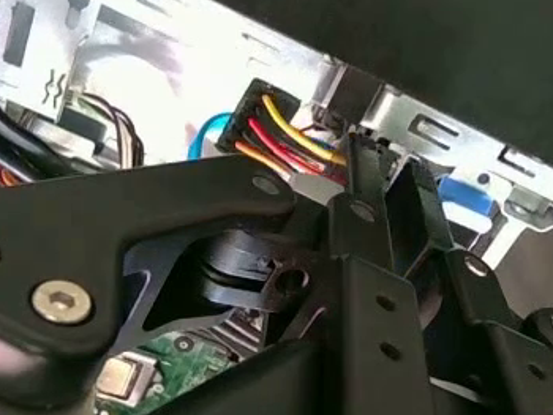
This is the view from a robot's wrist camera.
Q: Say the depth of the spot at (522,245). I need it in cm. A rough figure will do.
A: 29 cm or so.
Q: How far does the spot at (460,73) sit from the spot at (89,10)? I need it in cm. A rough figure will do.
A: Roughly 17 cm.
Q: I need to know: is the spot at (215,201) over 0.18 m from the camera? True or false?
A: False
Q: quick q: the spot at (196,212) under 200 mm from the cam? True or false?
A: True
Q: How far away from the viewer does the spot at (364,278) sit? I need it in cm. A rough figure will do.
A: Close to 9 cm.
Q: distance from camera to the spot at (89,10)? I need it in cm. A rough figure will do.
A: Its depth is about 26 cm.
